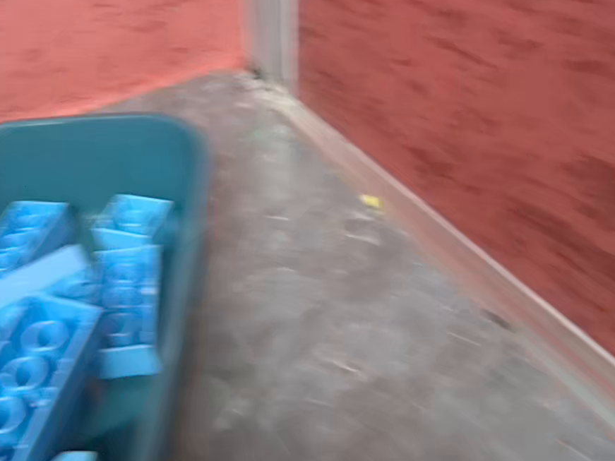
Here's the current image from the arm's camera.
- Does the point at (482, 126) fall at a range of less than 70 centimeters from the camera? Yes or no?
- Yes
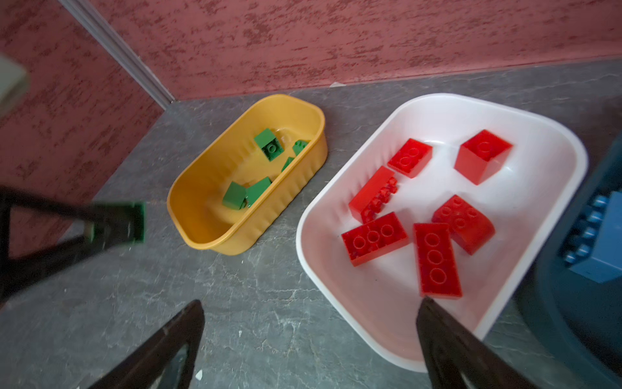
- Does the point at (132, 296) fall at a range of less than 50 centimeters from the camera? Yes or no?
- Yes
